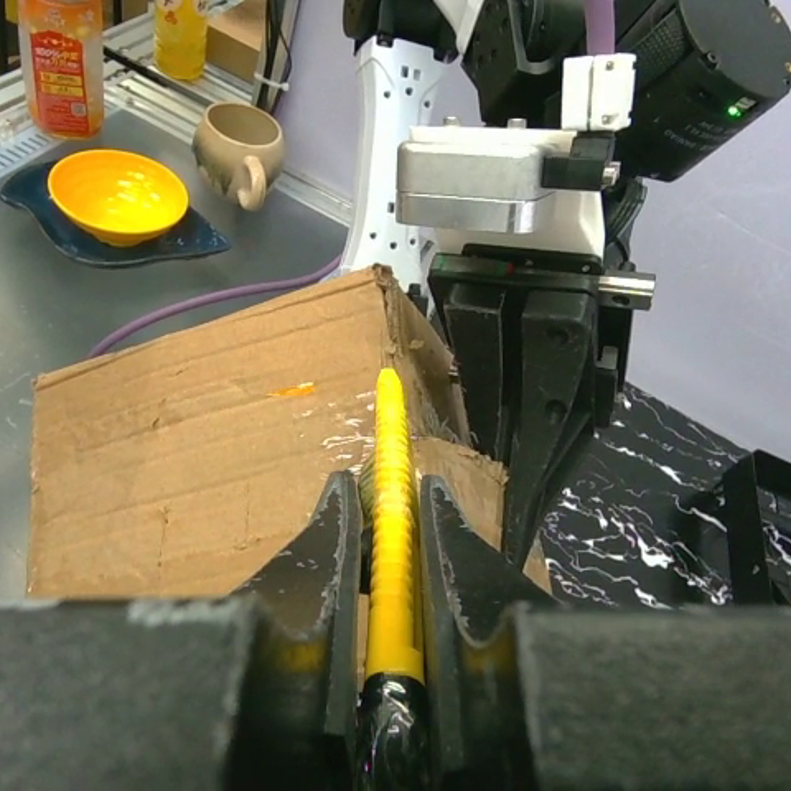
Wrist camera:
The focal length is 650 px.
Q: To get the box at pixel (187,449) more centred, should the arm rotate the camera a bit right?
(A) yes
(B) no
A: B
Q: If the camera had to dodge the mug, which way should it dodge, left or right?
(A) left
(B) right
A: B
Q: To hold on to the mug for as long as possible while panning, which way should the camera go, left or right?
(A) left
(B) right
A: A
